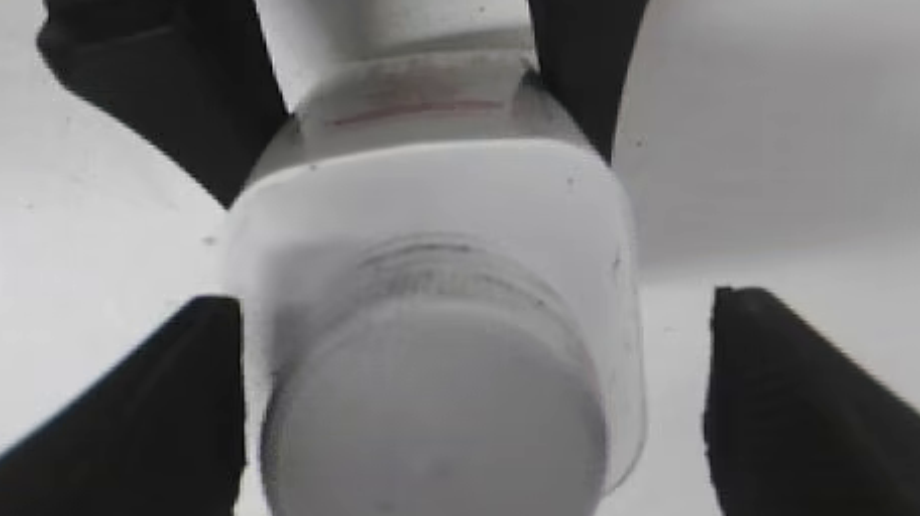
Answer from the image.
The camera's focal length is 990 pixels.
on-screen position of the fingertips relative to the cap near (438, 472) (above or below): Above.
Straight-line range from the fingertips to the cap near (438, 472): 1.7 cm.
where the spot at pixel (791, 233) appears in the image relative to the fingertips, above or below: Above.
